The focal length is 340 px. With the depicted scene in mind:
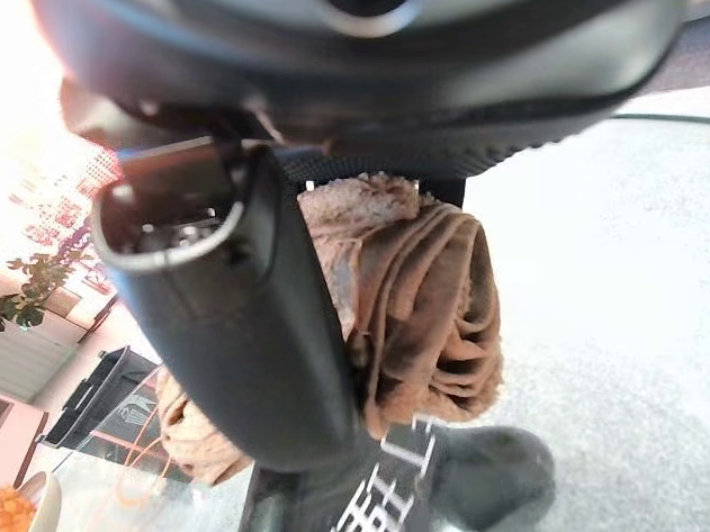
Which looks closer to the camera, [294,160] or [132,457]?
[294,160]

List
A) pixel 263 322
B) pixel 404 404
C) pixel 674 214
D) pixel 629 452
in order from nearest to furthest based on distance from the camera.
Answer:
pixel 263 322 → pixel 404 404 → pixel 629 452 → pixel 674 214

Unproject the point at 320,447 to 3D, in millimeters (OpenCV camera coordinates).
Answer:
(-8, 43, 79)

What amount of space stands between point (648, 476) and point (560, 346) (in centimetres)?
16.5

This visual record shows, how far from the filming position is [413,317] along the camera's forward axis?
8.5 centimetres

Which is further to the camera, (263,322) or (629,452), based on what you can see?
(629,452)

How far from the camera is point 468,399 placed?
0.333ft

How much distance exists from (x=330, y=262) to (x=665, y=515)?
1.360 ft

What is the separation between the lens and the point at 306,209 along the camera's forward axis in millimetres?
90

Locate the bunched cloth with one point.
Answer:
(419, 304)

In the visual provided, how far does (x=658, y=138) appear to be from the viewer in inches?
22.96

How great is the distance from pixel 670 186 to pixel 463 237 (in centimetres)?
63.1

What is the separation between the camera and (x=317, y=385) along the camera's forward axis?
0.073m

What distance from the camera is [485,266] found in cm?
9.8

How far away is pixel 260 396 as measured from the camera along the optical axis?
0.223ft

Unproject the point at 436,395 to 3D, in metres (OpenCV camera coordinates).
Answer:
(0.024, 0.038, 0.098)

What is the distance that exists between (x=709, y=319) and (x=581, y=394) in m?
0.161

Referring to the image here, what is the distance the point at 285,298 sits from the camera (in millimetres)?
61
